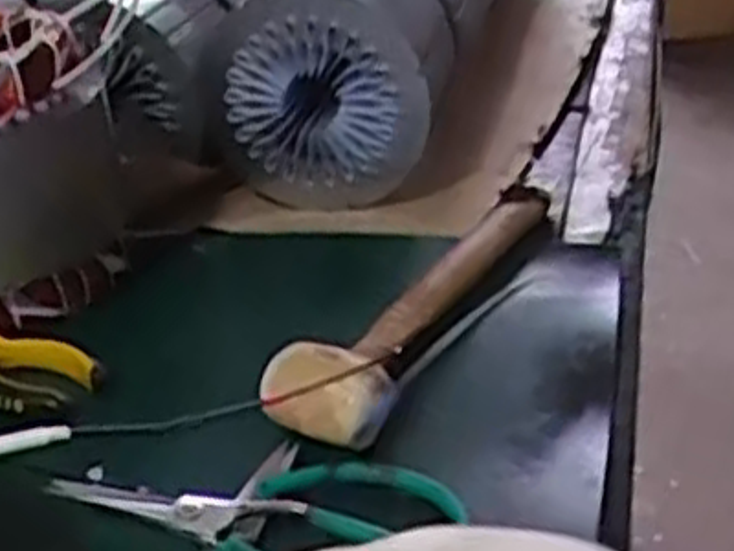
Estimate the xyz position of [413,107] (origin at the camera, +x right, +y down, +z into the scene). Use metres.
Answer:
(0.031, -0.112, 0.790)

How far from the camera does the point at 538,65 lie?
39.59 inches

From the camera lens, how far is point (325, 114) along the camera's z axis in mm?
798

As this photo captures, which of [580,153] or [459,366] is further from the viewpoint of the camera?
[580,153]

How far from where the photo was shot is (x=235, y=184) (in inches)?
33.28

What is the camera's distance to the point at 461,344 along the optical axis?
64.3cm

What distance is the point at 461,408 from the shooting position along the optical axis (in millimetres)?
615

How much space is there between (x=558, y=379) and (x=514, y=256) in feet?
0.381

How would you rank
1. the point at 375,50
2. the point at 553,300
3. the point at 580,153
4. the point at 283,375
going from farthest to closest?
the point at 580,153, the point at 375,50, the point at 553,300, the point at 283,375

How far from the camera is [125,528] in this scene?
0.529m

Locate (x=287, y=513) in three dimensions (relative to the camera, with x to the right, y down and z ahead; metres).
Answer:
(-0.035, 0.104, 0.527)

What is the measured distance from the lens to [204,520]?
0.524 metres

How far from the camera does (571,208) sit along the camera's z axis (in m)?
0.817

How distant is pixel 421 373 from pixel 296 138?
0.244m

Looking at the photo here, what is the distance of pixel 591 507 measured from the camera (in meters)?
0.542

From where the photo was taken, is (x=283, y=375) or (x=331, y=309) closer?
(x=283, y=375)

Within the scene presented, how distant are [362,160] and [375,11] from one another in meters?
0.107

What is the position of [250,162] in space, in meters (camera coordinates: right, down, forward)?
(-0.082, -0.080, 0.832)

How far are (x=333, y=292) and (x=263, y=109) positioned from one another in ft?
0.439

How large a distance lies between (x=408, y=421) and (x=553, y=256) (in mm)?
177

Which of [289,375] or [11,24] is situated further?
[11,24]

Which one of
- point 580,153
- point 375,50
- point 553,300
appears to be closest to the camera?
point 553,300

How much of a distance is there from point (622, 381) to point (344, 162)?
0.269 meters
